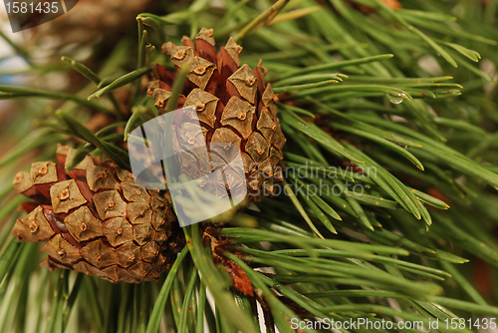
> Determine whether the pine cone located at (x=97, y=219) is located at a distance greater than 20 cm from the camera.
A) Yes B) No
B
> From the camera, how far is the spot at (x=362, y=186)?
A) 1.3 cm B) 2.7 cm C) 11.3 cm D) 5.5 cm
C
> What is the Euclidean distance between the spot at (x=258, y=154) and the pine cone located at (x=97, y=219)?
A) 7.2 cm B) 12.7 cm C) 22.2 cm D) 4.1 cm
D
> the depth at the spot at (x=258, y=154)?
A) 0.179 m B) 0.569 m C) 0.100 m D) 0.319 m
C
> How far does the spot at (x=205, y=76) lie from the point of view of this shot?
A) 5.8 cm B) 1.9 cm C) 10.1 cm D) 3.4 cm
C
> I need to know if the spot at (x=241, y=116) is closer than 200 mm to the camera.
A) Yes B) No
A
